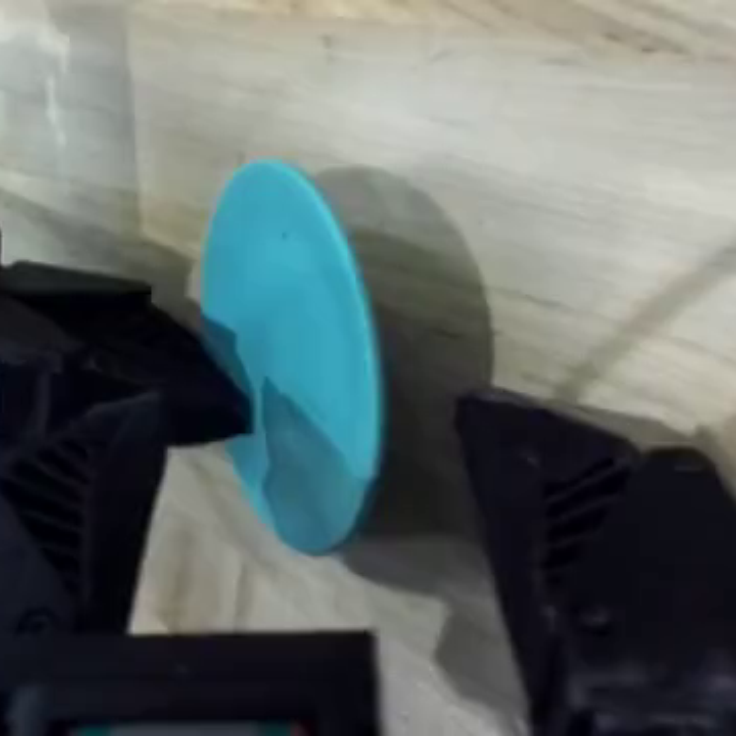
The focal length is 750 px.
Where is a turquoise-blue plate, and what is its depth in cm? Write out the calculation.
Position in the image: (287, 303)
Endpoints: (254, 162), (336, 546)
Size in pixels = √((336 − 254)² + (546 − 162)²) = 393 px
True size ≈ 11.1 cm
Distance = focal length × true size / size in pixels = 750 × 11.1 / 393 = 21.2 cm
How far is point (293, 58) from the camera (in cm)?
25.1
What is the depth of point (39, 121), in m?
0.342
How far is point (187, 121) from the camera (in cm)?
28.3
